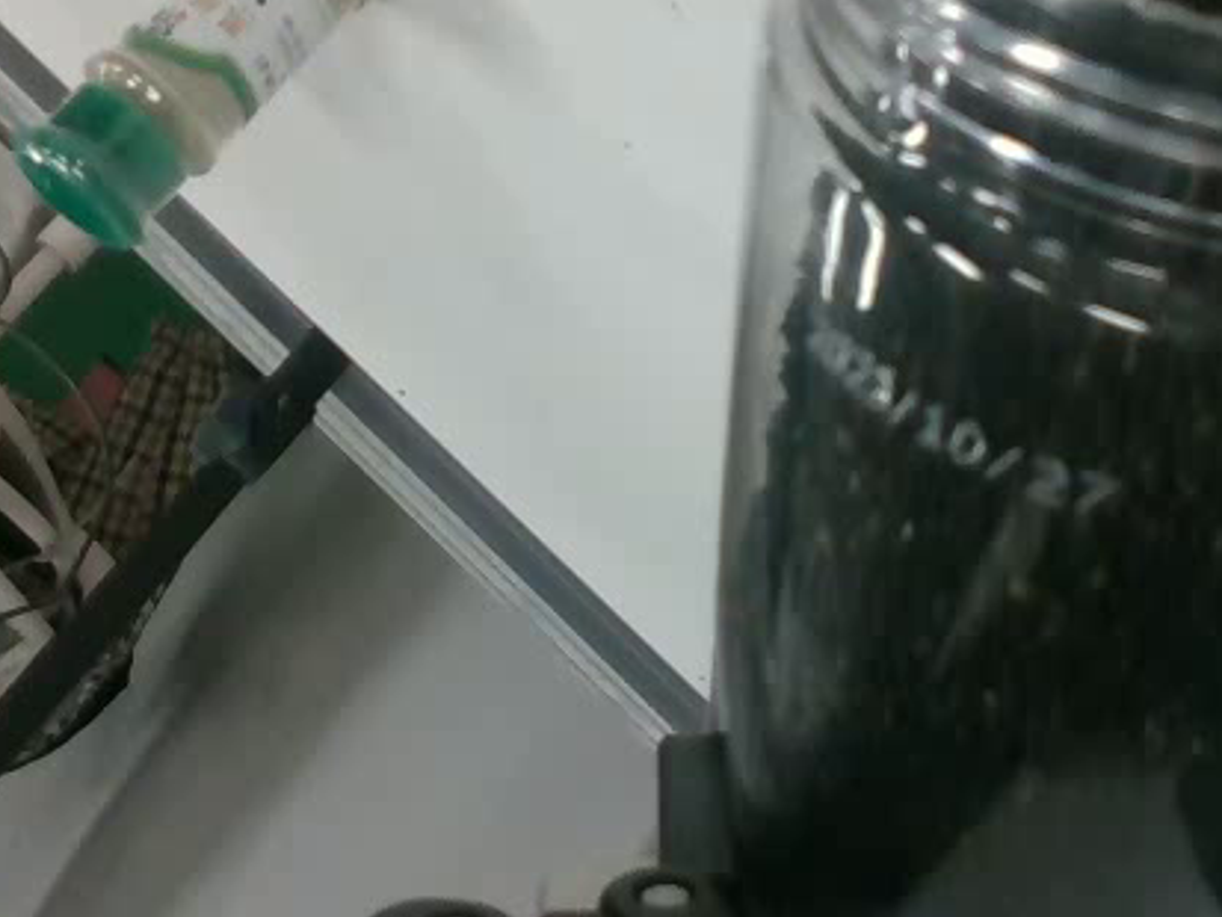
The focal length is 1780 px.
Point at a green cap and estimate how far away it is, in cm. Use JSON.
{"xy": [102, 161], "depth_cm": 42.7}
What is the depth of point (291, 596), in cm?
203.8
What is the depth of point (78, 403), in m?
2.159
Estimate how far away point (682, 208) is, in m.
0.487
